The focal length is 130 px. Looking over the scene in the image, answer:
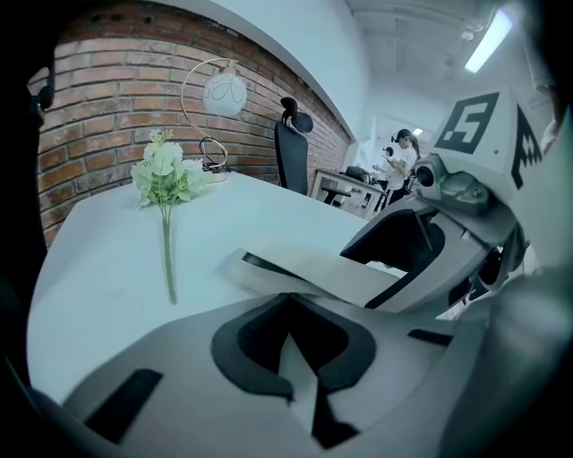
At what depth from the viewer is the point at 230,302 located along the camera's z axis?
10.2cm

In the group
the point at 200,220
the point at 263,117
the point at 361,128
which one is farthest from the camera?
the point at 361,128

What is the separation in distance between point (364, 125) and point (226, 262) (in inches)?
124.89

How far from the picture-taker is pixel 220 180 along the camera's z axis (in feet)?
1.270

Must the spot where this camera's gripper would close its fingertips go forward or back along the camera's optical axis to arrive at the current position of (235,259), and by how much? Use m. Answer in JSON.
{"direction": "forward", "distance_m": 0.035}

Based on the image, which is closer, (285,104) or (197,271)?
(197,271)

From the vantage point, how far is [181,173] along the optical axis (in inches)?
7.94

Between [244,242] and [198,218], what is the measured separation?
100 millimetres

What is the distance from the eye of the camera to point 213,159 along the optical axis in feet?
1.818

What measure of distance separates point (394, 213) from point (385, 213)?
0.014 metres

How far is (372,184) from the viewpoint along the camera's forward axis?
1.515 m

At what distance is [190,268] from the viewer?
119mm

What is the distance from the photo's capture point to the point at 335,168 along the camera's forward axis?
7.296 feet

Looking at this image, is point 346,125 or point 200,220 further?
point 346,125

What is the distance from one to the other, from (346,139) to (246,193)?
2.664 metres

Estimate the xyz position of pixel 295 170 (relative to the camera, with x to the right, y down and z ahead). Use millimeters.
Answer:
(35, -352, 771)

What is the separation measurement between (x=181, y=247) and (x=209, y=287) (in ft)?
0.240

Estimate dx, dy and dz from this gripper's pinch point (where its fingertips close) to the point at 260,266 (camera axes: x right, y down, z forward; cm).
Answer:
(-3.9, -1.3, 3.2)

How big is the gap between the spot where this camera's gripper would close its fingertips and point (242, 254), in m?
0.081

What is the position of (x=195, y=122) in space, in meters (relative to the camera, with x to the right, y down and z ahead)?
(-0.385, -0.437, 0.403)

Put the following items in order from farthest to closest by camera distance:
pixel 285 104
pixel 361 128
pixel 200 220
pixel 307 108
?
pixel 361 128
pixel 307 108
pixel 285 104
pixel 200 220

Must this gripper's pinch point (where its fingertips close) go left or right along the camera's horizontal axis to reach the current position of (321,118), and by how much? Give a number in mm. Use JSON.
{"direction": "right", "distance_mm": 333}

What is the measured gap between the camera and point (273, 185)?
1.455 feet

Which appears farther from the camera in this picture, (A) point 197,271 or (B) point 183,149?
(B) point 183,149

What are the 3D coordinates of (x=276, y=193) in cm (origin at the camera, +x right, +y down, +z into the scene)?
(-3.7, -10.0, 37.3)

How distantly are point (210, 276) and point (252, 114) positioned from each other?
82.8 cm

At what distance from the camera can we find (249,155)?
0.716 meters
